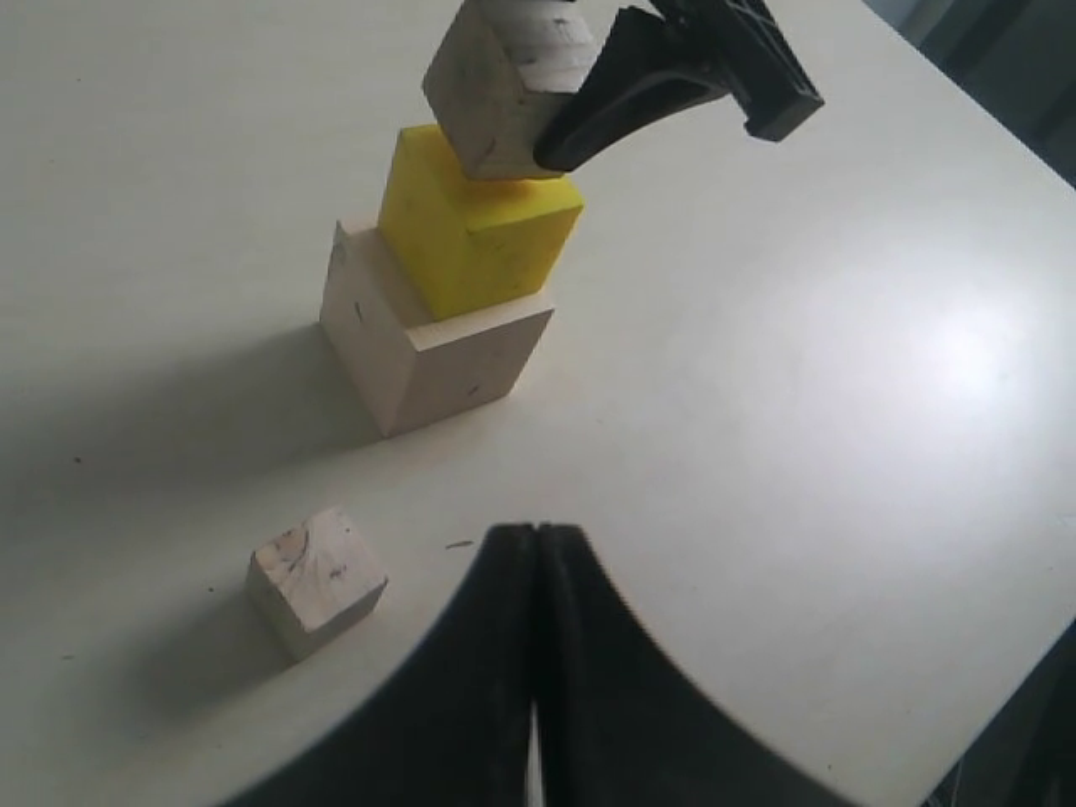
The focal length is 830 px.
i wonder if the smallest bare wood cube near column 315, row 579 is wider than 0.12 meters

no

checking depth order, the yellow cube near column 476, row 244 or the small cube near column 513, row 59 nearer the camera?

The small cube is the nearer one.

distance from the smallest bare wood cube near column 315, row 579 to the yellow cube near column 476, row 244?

0.147 meters or so.

